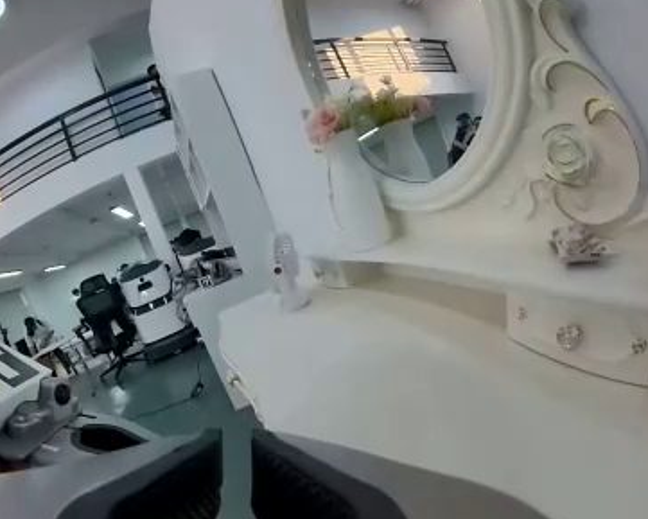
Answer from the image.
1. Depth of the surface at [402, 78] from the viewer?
That's 534 millimeters.
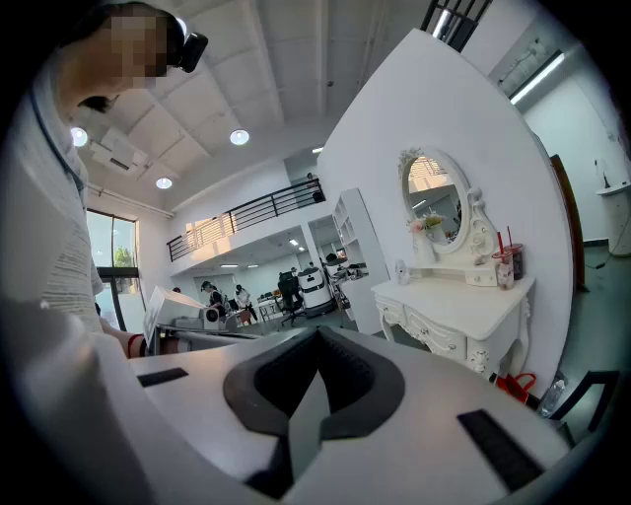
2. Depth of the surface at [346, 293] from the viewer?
That's 1817 millimeters.
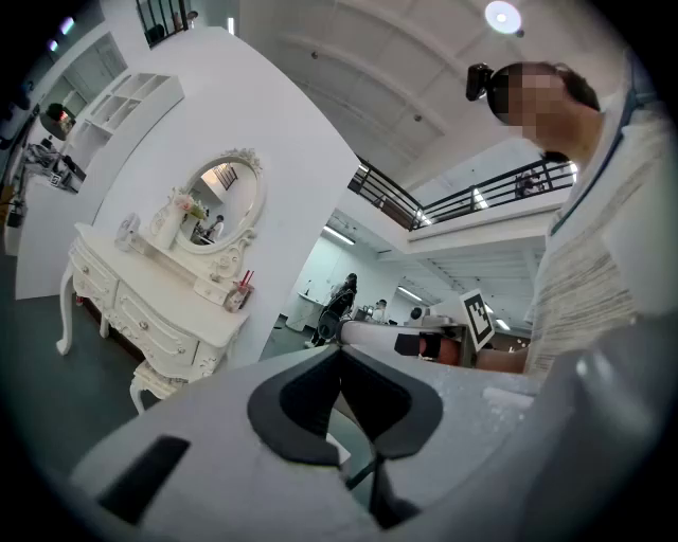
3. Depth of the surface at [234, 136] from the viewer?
That's 757 millimeters.
